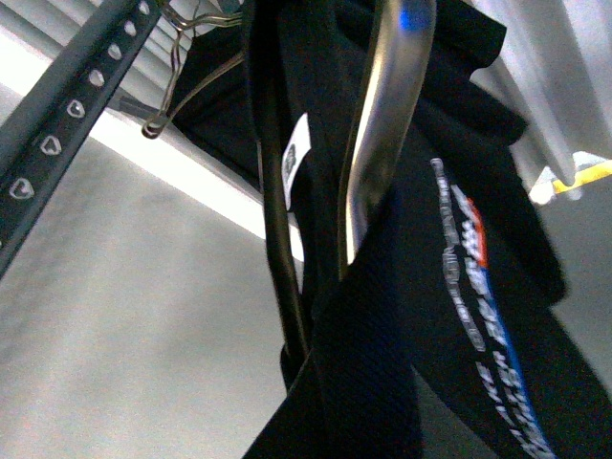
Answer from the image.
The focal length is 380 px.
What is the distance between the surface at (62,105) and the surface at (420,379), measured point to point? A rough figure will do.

18 inches.

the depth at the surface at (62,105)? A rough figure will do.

16 inches.

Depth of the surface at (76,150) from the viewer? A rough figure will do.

16 inches.

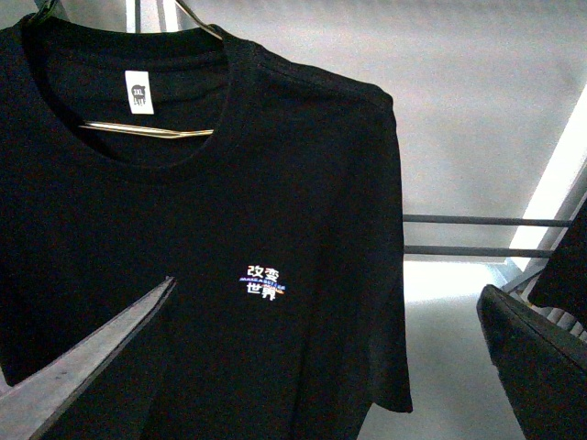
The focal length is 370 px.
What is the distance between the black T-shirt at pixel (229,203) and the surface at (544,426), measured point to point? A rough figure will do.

11 inches.

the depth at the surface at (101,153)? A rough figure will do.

12 inches.

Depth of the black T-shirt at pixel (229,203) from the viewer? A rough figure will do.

13 inches.

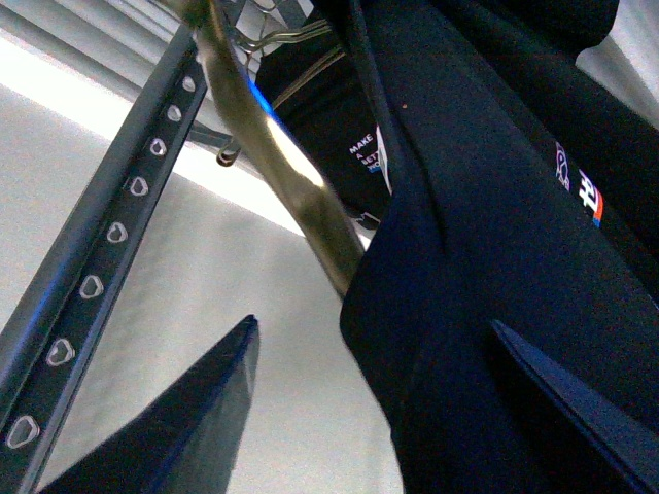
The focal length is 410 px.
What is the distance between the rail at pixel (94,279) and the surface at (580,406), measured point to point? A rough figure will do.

15 inches.

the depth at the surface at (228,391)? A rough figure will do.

3 inches.

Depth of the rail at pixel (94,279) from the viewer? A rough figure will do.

14 inches.

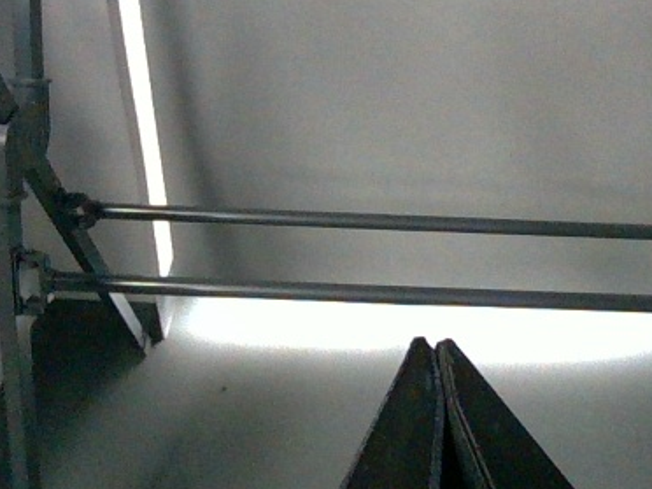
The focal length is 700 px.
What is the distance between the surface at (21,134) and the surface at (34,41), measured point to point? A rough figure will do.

4 inches.

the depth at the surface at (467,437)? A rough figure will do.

3 inches.

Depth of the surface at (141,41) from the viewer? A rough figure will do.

45 inches.

